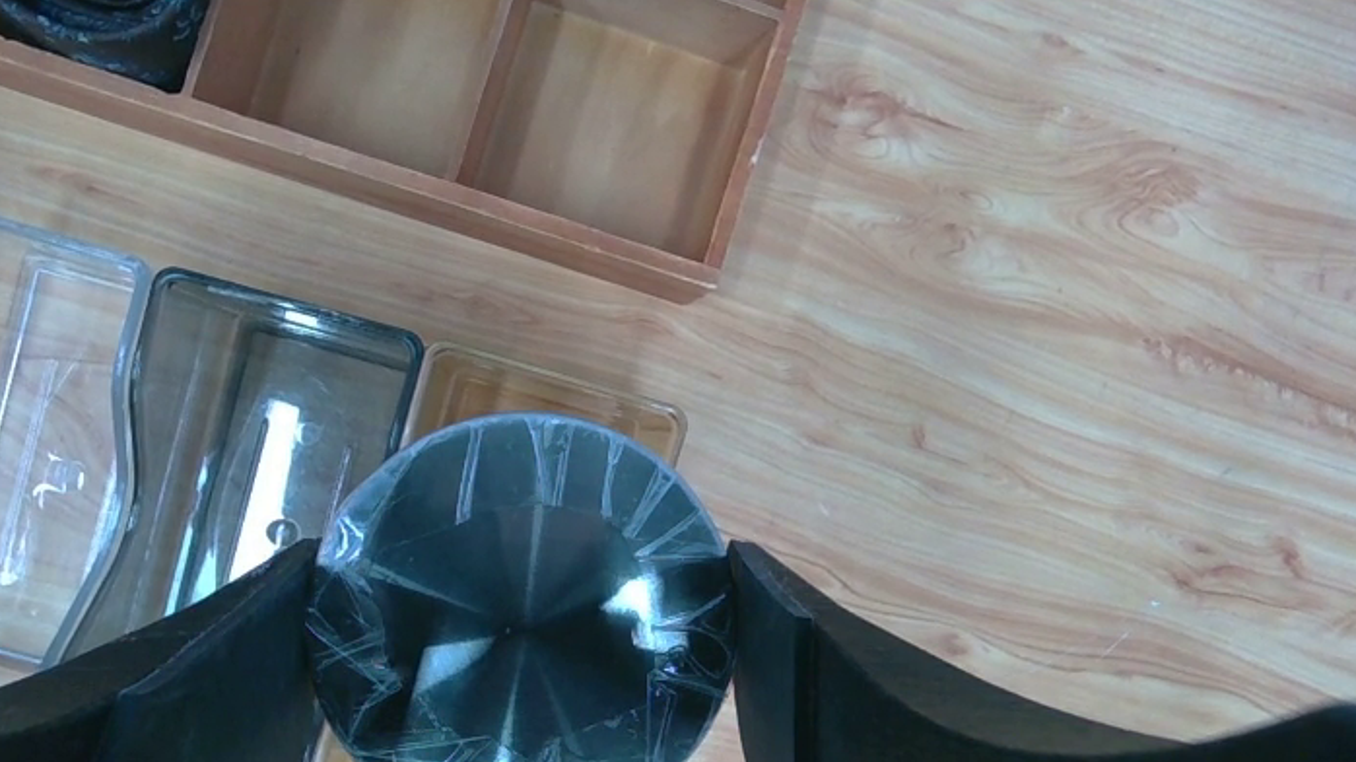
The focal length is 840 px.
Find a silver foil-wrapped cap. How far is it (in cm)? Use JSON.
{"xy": [519, 617], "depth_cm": 13.1}
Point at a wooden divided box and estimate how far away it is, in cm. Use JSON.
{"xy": [542, 117], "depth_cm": 30.3}
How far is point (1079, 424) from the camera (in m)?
0.323
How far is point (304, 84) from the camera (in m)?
0.298
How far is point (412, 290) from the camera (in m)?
0.307
